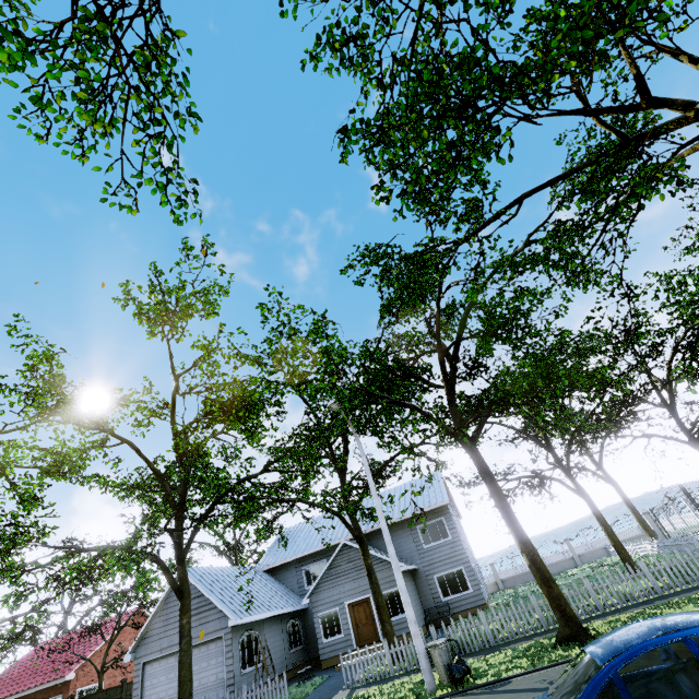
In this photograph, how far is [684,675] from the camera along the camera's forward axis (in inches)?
153

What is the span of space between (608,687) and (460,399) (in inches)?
519

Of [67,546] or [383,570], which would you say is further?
[383,570]

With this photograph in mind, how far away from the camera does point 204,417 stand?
17.3 metres

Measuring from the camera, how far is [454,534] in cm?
2334

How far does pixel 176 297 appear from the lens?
12.8 m

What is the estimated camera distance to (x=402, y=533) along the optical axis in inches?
963

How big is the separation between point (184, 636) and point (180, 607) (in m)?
1.01

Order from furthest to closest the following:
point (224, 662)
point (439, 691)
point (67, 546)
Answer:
point (224, 662) > point (67, 546) > point (439, 691)

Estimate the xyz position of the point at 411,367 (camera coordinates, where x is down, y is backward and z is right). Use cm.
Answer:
(92, -1791, 316)

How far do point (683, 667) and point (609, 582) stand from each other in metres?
11.4

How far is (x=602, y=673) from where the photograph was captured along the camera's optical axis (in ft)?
11.7

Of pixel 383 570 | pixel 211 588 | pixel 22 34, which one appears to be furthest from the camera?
pixel 383 570

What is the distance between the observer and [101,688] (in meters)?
18.8

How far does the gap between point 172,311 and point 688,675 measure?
14.2 metres

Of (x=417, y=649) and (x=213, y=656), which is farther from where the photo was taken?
(x=213, y=656)

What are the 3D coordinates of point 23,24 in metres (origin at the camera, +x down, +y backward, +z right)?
(-3.94, -4.23, -3.95)

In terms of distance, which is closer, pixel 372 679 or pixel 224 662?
pixel 372 679

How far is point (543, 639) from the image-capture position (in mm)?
11281

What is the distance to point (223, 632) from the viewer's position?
17.8 meters

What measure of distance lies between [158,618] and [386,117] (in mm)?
25985

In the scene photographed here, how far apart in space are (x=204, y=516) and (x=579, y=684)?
47.5 ft

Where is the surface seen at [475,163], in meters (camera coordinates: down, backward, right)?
(-2.25, -4.22, 1.52)
